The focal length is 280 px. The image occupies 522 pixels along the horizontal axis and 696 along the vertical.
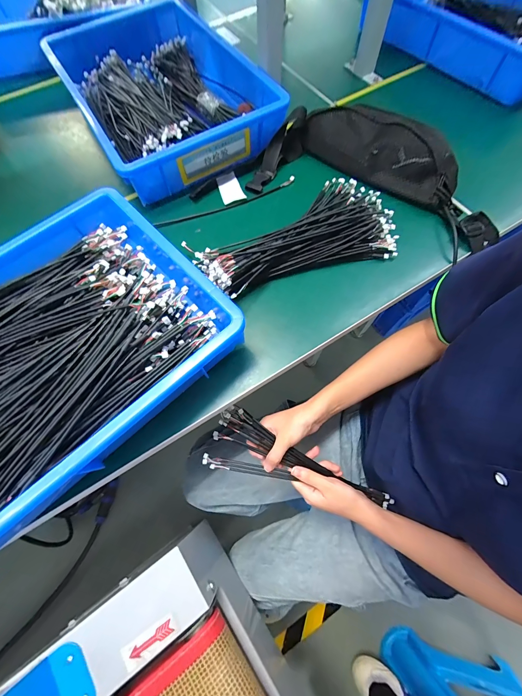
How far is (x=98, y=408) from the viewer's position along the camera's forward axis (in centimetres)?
28.6

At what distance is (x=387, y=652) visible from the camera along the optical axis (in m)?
0.789

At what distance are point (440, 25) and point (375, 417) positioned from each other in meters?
0.792

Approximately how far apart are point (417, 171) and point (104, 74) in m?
0.616

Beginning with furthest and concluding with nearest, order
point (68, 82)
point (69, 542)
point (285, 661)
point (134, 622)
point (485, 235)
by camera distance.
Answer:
point (69, 542), point (285, 661), point (134, 622), point (68, 82), point (485, 235)

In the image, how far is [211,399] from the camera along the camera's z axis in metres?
0.352

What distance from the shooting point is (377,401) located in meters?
0.471

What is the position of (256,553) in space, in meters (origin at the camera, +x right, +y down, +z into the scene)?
(-0.008, 0.387, 0.527)

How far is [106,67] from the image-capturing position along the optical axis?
0.556 metres

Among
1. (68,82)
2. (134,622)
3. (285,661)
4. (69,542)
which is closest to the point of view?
(68,82)

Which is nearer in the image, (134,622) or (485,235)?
(485,235)

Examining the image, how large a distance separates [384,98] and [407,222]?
44.1 cm

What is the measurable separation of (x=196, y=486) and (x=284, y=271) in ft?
1.298

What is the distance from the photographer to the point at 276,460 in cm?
39.2

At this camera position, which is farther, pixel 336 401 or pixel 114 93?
pixel 114 93

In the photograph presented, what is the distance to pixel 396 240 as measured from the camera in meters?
0.407

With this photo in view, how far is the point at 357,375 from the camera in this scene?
41.2 centimetres

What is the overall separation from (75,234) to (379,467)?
0.545m

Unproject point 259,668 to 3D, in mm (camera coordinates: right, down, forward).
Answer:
(-2, 454, 396)

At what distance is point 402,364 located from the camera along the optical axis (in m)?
0.402

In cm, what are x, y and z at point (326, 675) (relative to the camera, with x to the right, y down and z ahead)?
(18.5, 92.6, 79.0)

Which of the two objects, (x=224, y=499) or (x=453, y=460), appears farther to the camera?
(x=224, y=499)

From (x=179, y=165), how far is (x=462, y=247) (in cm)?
44.9
